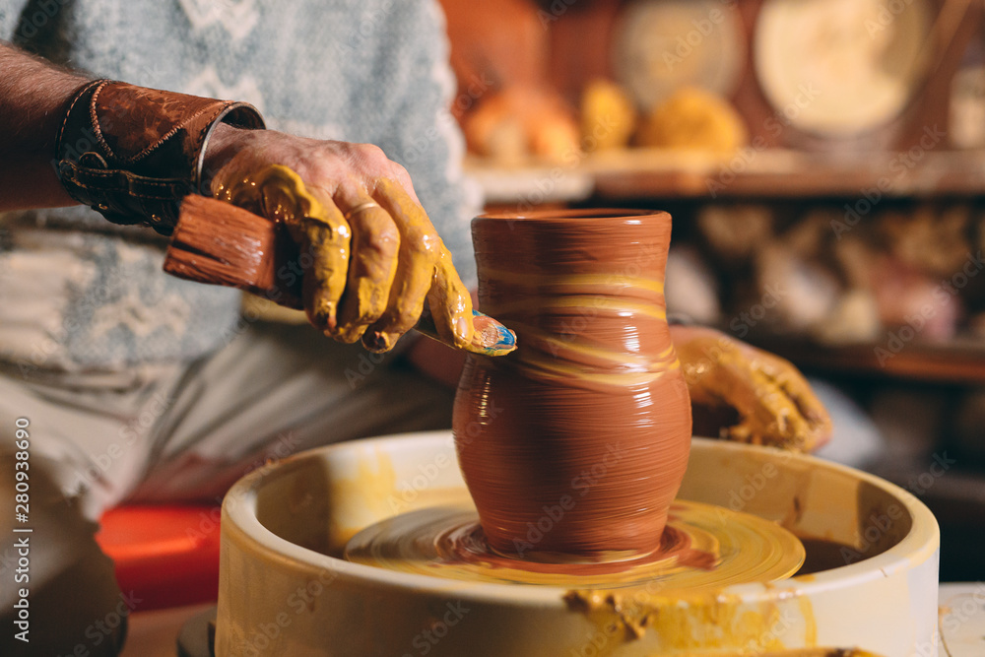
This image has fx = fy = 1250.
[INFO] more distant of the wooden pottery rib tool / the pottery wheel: the pottery wheel
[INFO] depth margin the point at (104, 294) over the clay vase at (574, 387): 12 inches
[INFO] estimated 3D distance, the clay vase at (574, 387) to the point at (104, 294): 18 inches
